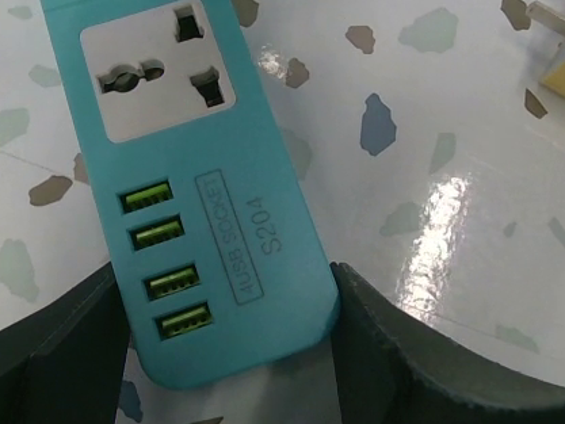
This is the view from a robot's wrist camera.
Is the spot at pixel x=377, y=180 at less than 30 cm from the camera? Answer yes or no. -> yes
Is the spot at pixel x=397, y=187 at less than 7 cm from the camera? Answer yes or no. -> no
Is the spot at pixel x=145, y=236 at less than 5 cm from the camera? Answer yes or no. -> no
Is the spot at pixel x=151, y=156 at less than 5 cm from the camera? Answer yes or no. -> no
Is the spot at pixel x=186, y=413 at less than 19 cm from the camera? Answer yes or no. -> yes
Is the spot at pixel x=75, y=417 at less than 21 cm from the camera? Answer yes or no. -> yes
